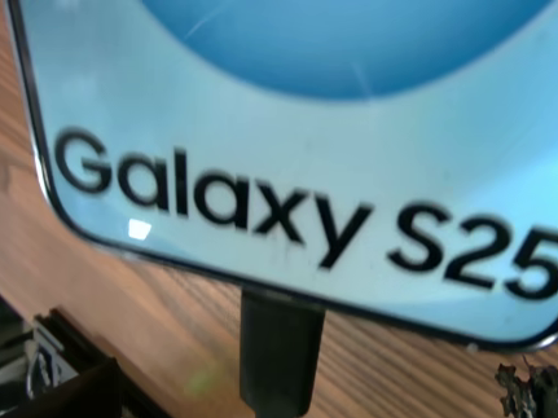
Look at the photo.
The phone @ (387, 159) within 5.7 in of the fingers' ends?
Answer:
yes
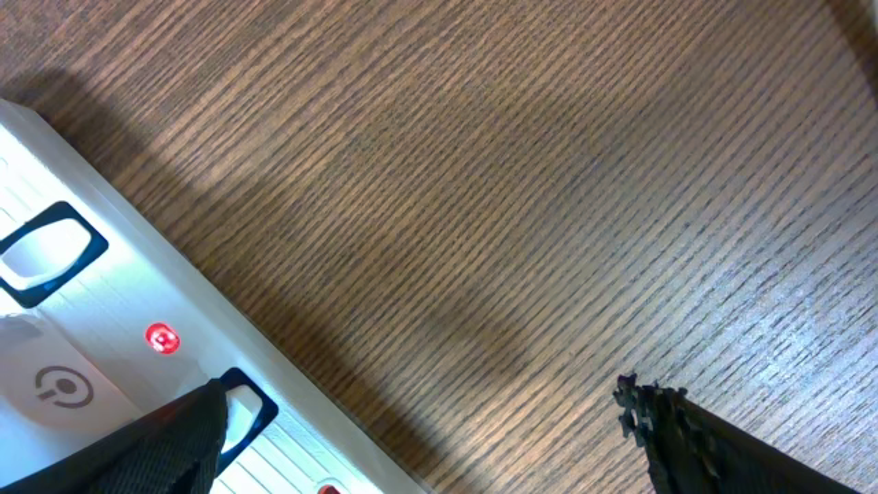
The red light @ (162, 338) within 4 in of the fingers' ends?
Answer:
yes
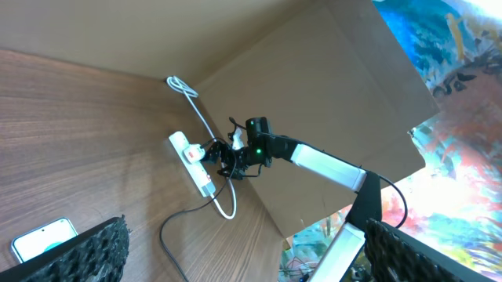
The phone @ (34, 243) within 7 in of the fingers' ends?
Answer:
no
